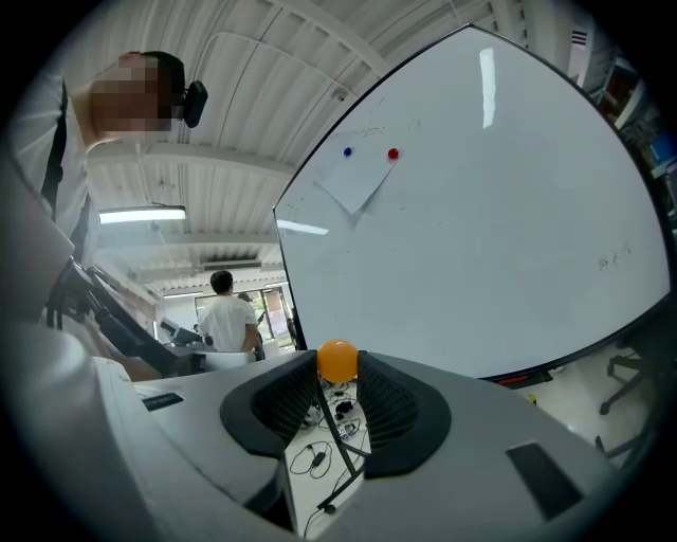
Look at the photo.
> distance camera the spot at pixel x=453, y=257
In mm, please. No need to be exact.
I'd estimate 294 mm.
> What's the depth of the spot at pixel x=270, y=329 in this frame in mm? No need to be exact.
The camera is 4279 mm from the spot at pixel x=270, y=329.
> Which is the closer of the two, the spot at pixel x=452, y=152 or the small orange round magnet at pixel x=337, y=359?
the small orange round magnet at pixel x=337, y=359
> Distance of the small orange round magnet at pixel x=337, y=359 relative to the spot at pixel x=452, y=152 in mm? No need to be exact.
Around 442 mm, point to point.
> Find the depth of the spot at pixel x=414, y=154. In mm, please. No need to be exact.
I'd estimate 325 mm.
